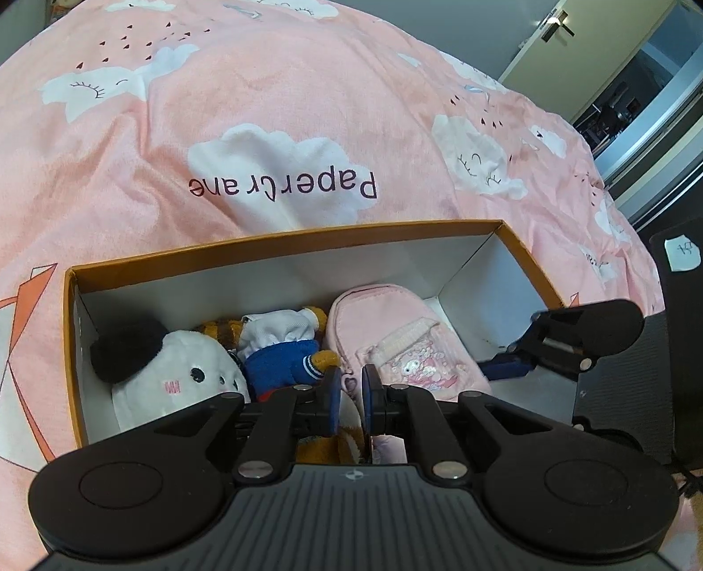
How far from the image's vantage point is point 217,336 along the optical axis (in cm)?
16.8

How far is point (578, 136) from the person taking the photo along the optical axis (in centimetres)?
87.0

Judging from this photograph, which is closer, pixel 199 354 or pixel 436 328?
pixel 199 354

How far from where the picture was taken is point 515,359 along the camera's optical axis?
0.592 ft

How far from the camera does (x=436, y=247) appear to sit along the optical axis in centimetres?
23.4

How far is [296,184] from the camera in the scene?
26.7 cm

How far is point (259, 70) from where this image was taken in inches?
10.39

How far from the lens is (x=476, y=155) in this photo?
45.9 cm

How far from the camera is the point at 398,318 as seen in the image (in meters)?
0.223

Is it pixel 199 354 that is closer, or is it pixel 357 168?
pixel 199 354

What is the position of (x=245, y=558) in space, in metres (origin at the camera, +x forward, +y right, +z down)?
(0.036, -0.016, 0.041)

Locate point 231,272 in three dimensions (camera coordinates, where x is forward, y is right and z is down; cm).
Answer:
(14.8, -5.6, -0.6)

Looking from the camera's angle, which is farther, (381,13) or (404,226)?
(381,13)

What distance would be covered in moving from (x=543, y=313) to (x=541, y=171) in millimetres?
575

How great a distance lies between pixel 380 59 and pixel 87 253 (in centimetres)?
39.7

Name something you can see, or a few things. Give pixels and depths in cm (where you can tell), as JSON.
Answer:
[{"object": "black chair", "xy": [681, 344]}, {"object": "dark handle", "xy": [557, 24]}, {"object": "pink cover", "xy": [273, 64], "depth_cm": 27.1}, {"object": "pale door", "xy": [587, 37]}, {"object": "bed", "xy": [307, 87], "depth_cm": 27.4}]

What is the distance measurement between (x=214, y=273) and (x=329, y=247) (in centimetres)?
6.2

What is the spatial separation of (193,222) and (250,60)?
18.1cm
